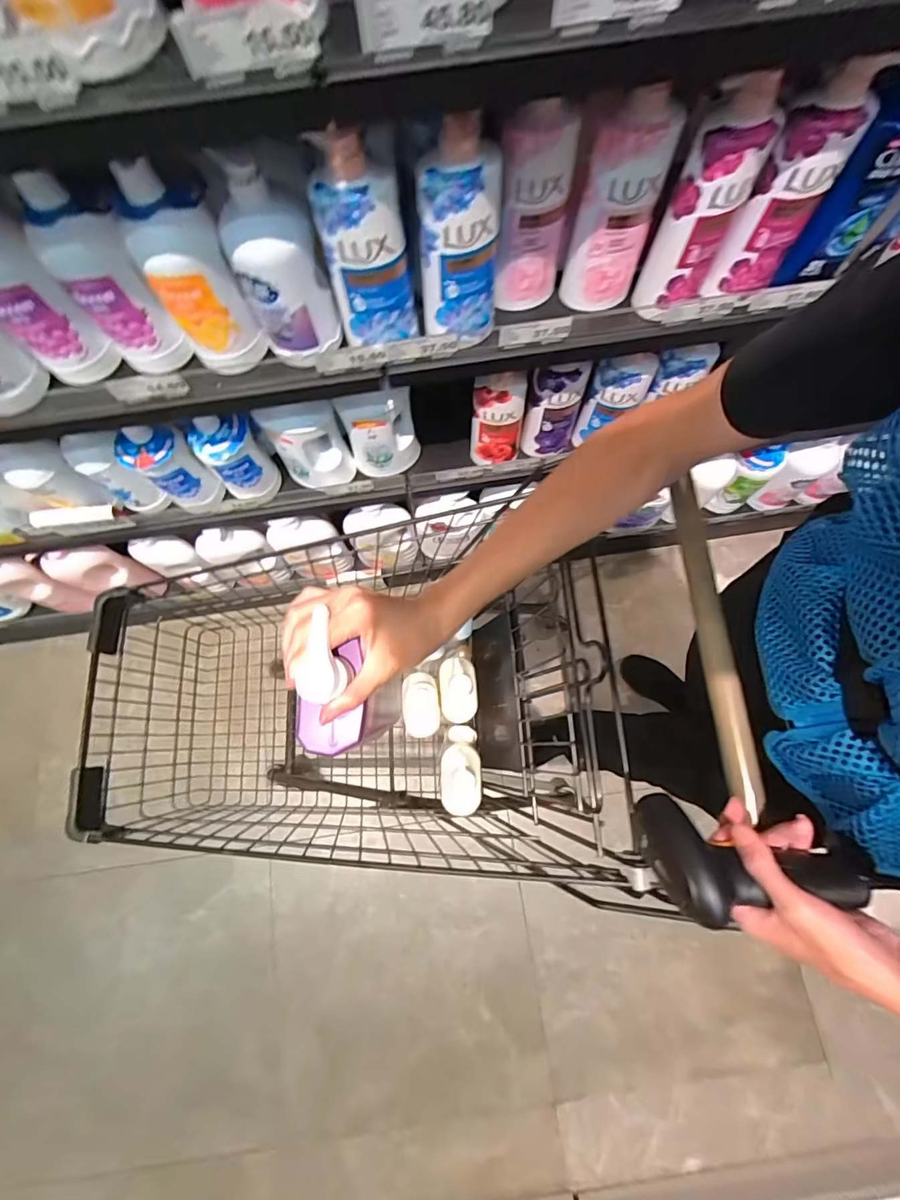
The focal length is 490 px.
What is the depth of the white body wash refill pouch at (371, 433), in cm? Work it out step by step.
Opposite edges: (369, 392), (387, 477)
True size ~ 15.3 cm
Apparent size = sqrt((387 - 369)**2 + (477 - 392)**2) = 87 px
Distance from the camera = focal length * true size / apparent size = 490 * 15.3 / 87 = 86.2 cm
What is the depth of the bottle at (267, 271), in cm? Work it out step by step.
Opposite edges: (237, 150), (309, 366)
True size ~ 25.0 cm
Apparent size = sqrt((309 - 237)**2 + (366 - 150)**2) = 228 px
Distance from the camera = focal length * true size / apparent size = 490 * 25.0 / 228 = 53.7 cm
